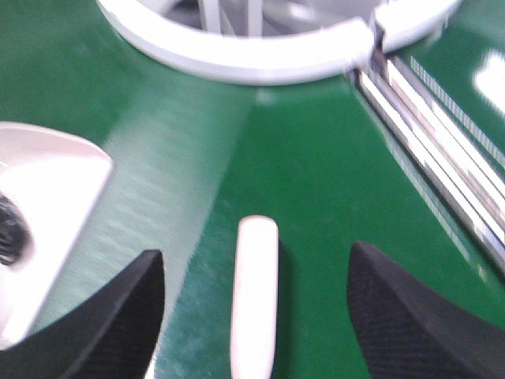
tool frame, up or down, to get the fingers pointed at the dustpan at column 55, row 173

Down.

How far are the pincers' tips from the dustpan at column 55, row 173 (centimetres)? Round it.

42 cm.

